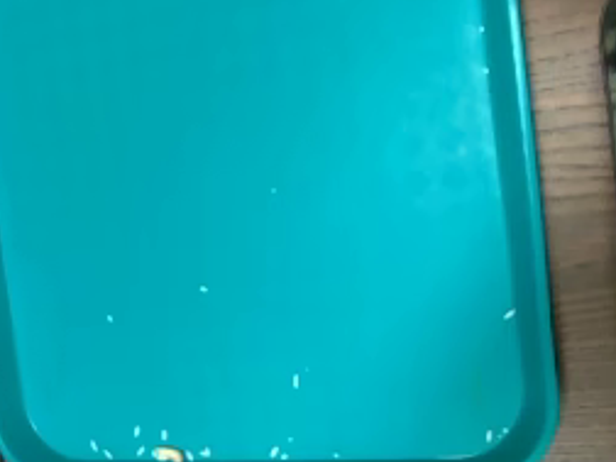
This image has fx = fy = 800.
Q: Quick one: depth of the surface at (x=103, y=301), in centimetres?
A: 42.0 centimetres
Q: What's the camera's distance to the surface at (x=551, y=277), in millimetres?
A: 347 millimetres
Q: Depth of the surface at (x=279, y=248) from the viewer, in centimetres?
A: 38.4 centimetres
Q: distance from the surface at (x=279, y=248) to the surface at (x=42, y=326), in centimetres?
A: 14.7 centimetres
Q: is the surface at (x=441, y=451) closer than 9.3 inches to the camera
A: No
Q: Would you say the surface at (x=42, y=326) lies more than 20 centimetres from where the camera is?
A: Yes
